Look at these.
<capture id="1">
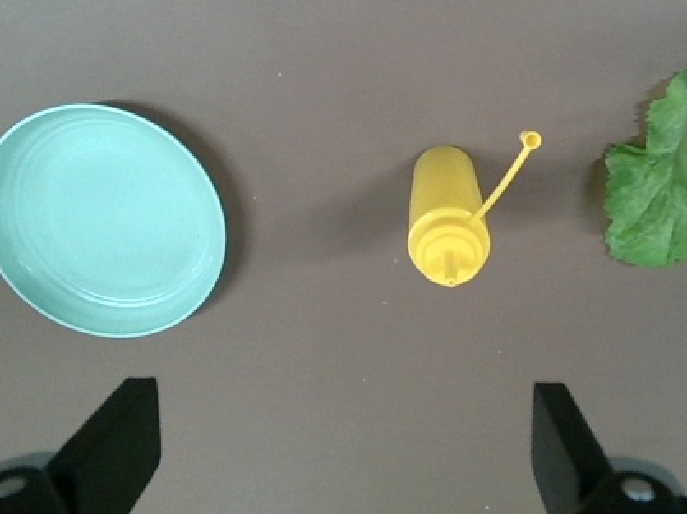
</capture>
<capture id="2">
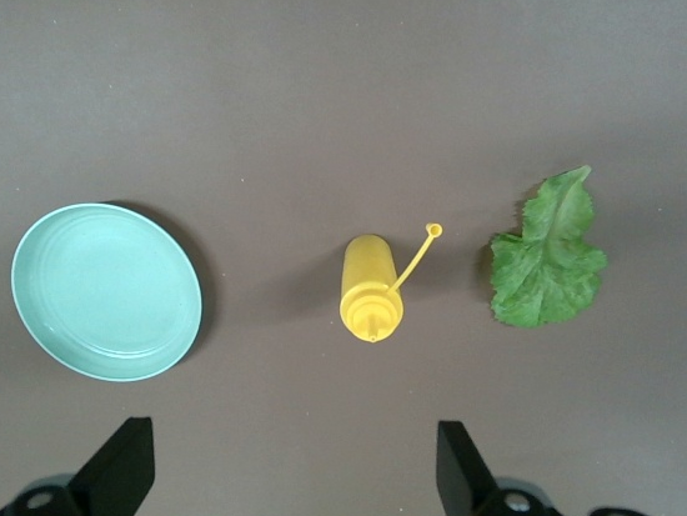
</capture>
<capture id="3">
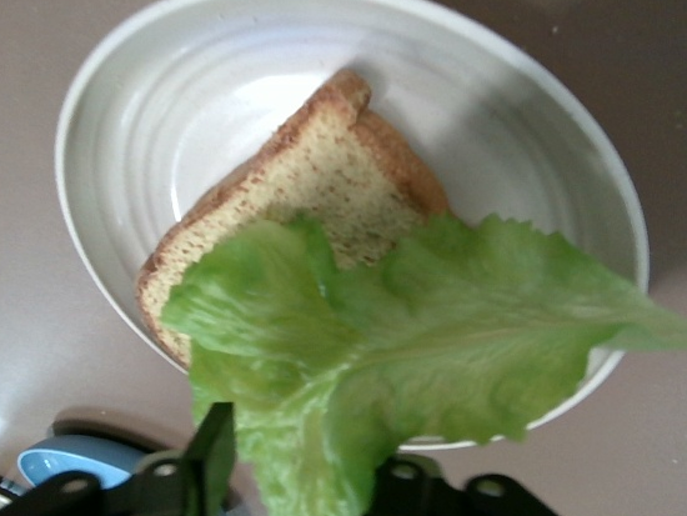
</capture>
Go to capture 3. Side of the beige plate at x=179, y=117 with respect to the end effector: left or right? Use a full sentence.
Relative to the end effector, the beige plate at x=179, y=117 falls on the left.
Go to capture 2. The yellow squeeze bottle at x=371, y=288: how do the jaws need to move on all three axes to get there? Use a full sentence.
The hand-frame displacement from the fingertips to the yellow squeeze bottle at x=371, y=288 is 4.3 centimeters to the right, 1.3 centimeters up and 20.0 centimeters forward.
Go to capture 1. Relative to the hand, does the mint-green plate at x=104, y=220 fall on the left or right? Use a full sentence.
Relative to the gripper, the mint-green plate at x=104, y=220 is on the left.
